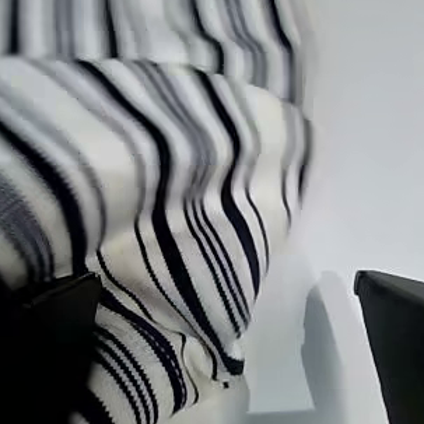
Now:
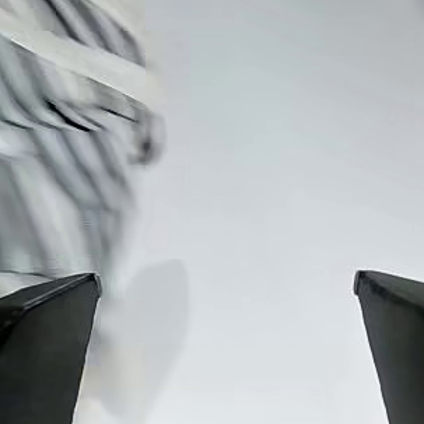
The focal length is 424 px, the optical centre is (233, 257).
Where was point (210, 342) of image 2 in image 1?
out of view
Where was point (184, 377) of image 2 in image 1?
out of view
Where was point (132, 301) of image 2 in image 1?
out of view
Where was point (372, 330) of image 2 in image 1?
on the gripper
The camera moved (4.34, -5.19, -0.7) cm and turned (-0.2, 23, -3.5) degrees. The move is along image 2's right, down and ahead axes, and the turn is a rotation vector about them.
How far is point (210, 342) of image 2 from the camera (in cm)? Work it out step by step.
In image 1: out of view, so can't triangulate
Depth by eye ≈ 16.6 cm
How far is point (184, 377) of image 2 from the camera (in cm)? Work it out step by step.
In image 1: out of view, so can't triangulate
Depth by eye ≈ 15.4 cm
